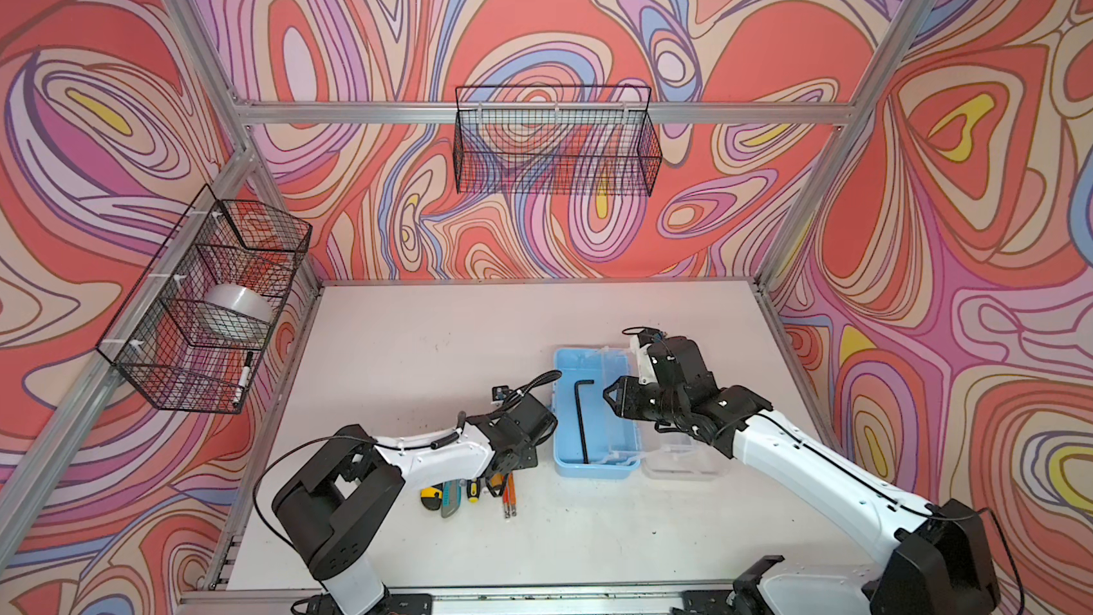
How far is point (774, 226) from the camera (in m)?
1.165
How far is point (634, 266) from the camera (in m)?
1.257
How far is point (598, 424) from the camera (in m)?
0.969
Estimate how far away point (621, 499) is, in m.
0.874
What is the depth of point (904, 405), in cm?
81.7
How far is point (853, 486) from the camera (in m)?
0.466
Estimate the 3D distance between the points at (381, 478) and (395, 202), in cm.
79.0
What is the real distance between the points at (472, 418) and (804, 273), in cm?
91.2
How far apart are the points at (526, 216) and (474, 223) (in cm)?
13.0
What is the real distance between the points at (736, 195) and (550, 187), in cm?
43.8
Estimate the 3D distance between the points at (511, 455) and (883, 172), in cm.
85.0
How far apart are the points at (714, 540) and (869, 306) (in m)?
0.531
